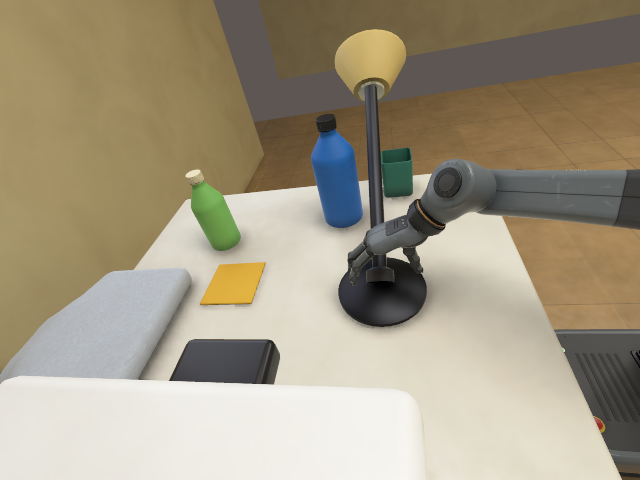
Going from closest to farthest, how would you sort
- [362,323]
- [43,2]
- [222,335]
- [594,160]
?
1. [362,323]
2. [222,335]
3. [43,2]
4. [594,160]

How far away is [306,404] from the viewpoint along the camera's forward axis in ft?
0.883

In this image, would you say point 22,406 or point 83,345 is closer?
point 22,406

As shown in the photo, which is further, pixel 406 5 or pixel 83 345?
pixel 406 5

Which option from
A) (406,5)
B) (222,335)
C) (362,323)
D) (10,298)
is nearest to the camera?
(362,323)

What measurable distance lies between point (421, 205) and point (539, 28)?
235.44 inches

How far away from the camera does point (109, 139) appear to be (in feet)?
5.165

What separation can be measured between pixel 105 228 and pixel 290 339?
4.222 ft

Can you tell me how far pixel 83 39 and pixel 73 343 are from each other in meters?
1.453

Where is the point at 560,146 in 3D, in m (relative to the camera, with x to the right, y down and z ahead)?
(1.800, -0.700, 2.501)

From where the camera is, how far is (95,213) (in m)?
1.475

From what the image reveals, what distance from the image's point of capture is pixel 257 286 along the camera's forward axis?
0.779 metres

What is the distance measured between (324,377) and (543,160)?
2565 millimetres

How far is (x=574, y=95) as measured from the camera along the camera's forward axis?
10.119 ft

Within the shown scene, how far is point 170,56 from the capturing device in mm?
2061

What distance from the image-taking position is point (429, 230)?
516mm

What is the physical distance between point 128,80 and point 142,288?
1440 mm

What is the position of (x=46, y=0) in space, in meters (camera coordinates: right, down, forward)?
(-1.082, -0.948, 1.322)

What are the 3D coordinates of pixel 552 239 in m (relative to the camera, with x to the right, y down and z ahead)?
(1.277, -0.003, 1.835)

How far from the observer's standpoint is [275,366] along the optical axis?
0.394 m

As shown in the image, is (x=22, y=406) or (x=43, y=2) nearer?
(x=22, y=406)

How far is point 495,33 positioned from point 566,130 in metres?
3.148

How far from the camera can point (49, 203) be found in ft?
4.205
